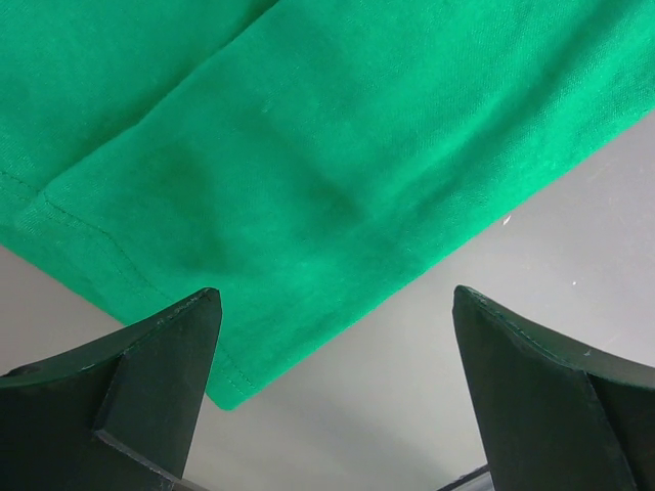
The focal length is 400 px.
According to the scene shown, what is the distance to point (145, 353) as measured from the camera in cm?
9.2

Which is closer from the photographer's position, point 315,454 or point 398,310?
point 398,310

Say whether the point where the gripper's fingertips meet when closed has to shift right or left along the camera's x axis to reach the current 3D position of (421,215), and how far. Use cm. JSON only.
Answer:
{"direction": "right", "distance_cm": 3.4}

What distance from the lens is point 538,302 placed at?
7.48 inches

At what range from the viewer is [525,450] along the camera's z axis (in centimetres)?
9.1

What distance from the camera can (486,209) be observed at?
0.15 metres

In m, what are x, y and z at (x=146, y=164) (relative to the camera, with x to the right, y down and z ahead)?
(-0.068, -0.030, 0.146)

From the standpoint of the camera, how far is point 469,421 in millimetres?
232

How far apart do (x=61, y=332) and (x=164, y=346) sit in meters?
0.12

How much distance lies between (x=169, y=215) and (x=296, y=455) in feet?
0.55

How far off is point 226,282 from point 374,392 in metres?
0.10

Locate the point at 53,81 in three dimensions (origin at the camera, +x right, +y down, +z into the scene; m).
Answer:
(-0.093, -0.055, 0.131)

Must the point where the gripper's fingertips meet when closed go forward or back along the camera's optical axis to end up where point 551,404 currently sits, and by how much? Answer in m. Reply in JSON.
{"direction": "back", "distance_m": 0.069}

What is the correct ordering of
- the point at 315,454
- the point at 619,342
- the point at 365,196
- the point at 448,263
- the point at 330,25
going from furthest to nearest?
the point at 315,454 → the point at 619,342 → the point at 448,263 → the point at 365,196 → the point at 330,25

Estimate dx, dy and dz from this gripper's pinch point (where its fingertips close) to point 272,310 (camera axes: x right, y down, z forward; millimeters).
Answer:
(-28, 10, 30)

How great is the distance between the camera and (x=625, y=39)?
0.425ft

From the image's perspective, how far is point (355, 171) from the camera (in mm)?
149

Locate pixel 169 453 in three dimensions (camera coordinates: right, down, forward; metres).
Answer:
(-0.043, 0.055, 0.105)

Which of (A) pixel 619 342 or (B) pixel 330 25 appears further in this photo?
(A) pixel 619 342

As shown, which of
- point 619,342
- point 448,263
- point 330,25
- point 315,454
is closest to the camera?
point 330,25

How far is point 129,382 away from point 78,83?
10.4 centimetres

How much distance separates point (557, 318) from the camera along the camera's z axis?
19.5 cm

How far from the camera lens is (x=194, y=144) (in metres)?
0.14

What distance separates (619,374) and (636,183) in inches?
5.01

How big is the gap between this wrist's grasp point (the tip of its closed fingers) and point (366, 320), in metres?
0.05

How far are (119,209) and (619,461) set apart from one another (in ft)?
0.54

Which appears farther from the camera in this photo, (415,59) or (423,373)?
(423,373)
